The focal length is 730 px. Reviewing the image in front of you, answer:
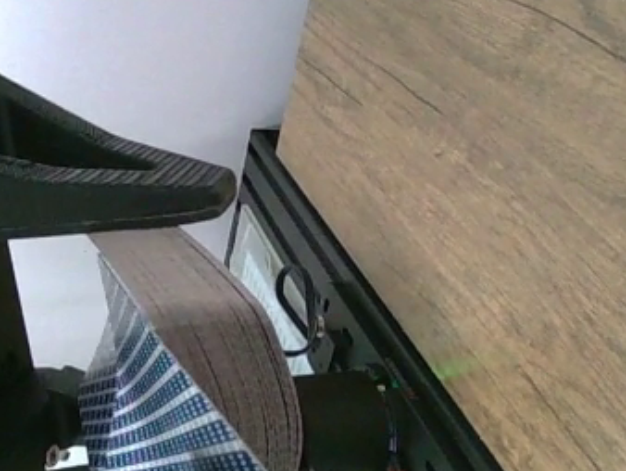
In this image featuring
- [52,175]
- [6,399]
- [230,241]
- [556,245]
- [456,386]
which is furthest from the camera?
[230,241]

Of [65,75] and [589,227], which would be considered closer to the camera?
[589,227]

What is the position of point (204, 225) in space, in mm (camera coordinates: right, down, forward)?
(-105, -10, 693)

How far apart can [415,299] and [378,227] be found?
0.06 metres

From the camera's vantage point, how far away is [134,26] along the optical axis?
555mm

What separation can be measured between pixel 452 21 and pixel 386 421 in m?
0.21

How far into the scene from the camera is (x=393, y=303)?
43.2cm

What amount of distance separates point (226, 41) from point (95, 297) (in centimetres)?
29.4

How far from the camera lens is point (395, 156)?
1.404 ft

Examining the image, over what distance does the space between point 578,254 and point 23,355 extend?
218 mm

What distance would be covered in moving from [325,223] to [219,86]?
17.1 cm

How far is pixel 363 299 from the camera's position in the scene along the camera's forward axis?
1.523 feet

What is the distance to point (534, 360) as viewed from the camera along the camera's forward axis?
1.072 feet

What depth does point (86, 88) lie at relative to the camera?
1.859ft

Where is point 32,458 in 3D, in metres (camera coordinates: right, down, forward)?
(-0.070, 0.056, 0.172)

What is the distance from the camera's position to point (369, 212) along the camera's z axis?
456 millimetres

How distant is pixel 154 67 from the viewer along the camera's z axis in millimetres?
579

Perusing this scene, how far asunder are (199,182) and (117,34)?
0.46 m

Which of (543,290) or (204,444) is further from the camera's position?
(543,290)

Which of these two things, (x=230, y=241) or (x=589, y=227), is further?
(x=230, y=241)

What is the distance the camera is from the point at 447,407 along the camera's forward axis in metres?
0.39

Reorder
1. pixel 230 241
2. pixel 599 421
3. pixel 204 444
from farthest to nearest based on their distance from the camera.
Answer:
pixel 230 241 → pixel 599 421 → pixel 204 444

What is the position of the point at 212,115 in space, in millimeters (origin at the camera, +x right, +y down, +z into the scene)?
(-88, -103, 623)
